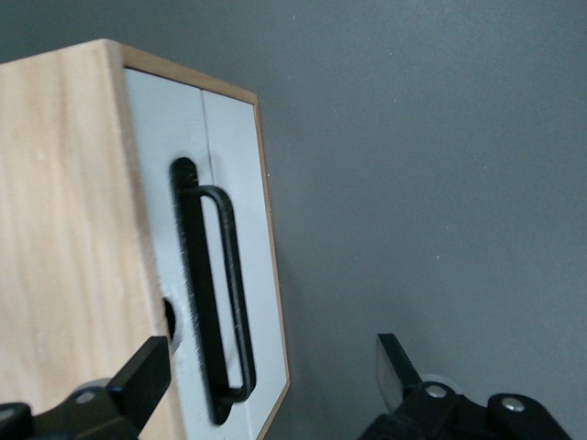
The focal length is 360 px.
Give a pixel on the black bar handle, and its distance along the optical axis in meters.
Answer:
(237, 293), 0.252 meters

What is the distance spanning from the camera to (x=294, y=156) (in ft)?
1.271

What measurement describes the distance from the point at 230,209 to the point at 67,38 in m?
0.386

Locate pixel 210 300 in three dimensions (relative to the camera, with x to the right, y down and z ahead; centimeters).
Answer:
(-6.4, 5.7, 26.7)

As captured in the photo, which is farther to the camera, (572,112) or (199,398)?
(572,112)

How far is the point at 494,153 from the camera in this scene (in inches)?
13.04

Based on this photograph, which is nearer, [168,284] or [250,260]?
[168,284]

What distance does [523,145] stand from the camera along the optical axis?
323 mm

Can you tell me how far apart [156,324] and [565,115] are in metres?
0.370

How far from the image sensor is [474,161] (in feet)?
1.107

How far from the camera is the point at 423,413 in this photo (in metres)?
0.094

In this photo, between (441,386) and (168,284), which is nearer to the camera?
(441,386)

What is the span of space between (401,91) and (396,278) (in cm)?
19.1

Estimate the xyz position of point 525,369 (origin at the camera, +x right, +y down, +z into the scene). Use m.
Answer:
(0.233, 0.149, 0.359)

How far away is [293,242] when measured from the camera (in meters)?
0.406

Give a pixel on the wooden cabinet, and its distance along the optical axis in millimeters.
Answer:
[55,229], 223 millimeters

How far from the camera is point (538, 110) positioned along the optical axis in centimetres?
31.5

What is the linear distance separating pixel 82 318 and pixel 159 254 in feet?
0.229

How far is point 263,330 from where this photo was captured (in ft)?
1.213
